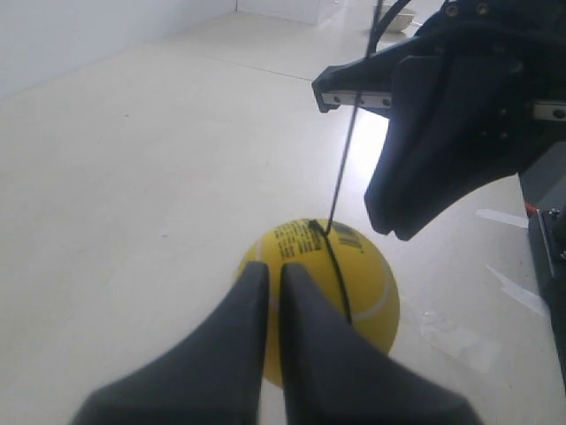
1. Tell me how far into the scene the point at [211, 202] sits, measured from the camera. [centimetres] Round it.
46
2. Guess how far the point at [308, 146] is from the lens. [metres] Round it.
0.58
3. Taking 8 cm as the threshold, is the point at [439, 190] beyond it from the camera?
yes
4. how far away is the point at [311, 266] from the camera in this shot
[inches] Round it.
5
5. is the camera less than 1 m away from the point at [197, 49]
yes
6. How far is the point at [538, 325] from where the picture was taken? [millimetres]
361
